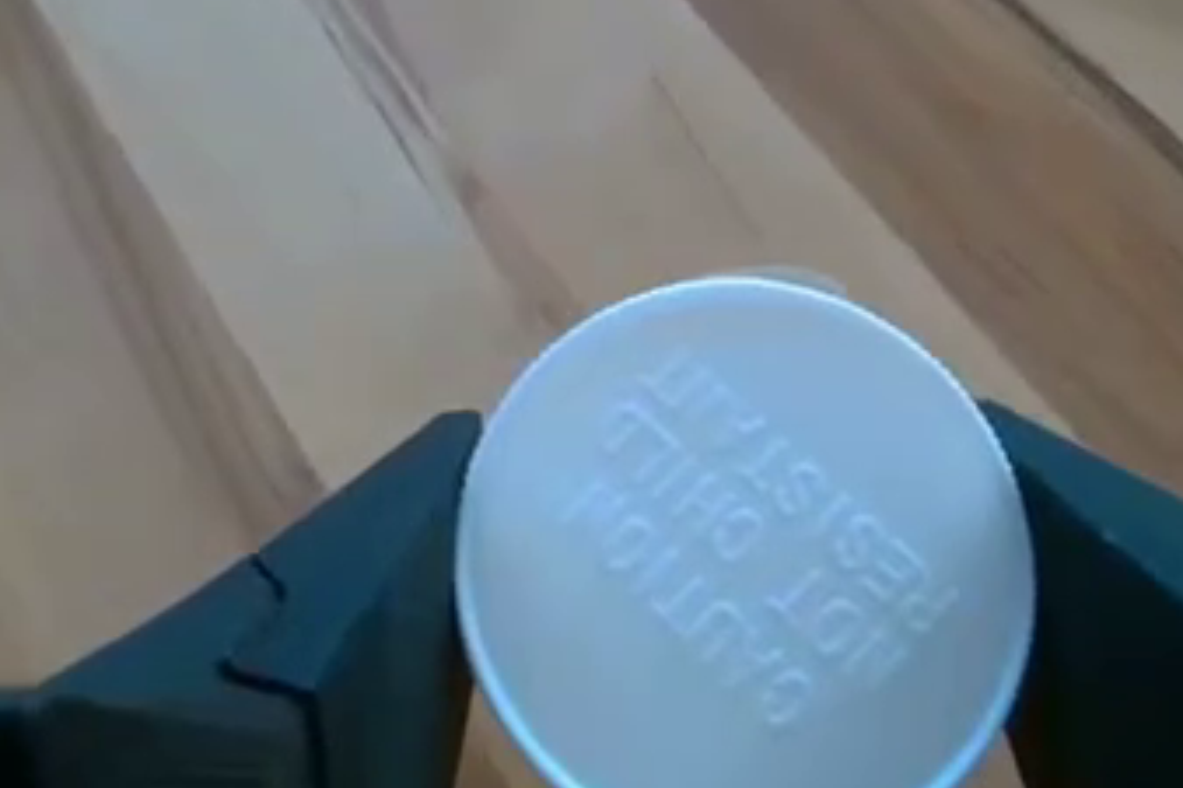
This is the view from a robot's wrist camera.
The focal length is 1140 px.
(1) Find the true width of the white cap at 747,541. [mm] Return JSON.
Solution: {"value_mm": 44}
